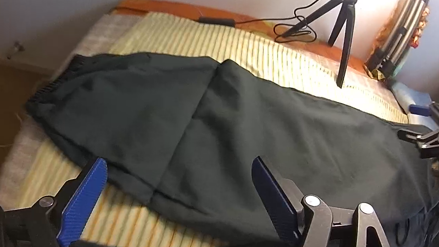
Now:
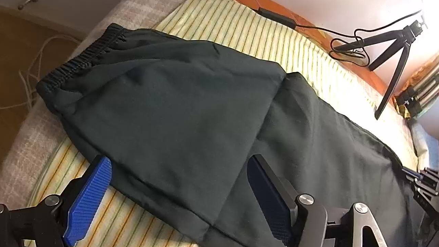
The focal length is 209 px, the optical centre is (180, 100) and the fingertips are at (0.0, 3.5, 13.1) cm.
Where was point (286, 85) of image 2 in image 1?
[218, 72]
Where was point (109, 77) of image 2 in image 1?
[71, 89]
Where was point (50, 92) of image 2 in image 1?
[33, 106]
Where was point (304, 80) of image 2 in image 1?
[235, 64]
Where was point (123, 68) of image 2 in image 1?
[79, 81]
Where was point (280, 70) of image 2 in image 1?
[212, 62]
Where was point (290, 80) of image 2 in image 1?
[222, 67]
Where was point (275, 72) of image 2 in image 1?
[206, 63]
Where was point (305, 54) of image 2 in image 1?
[245, 45]
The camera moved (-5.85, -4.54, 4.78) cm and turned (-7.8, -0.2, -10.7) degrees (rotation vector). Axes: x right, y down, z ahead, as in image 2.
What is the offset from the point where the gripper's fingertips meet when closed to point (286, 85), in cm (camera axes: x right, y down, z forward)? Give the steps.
Match in image 1: (218, 72)
Lens distortion: too large to triangulate
Depth by eye: about 21.0 cm
Right of the camera: about 11.8 cm
Down from the camera: about -1.6 cm
From the fingertips = (right, down, depth) - fingertips = (11.8, -1.6, 21.0) - (0.0, 3.5, 13.1) = (11.8, -5.1, 7.9) cm
Is that point where the fingertips would close? no
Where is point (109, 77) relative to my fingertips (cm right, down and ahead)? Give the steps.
Match in image 1: (71, 89)
Lens distortion: too large to triangulate
Depth by eye: about 16.5 cm
Right of the camera: about -5.8 cm
Down from the camera: about -1.9 cm
From the fingertips = (right, down, depth) - fingertips = (-5.8, -1.9, 16.5) - (0.0, 3.5, 13.1) = (-5.8, -5.4, 3.4) cm
Is that point where the fingertips would close? no
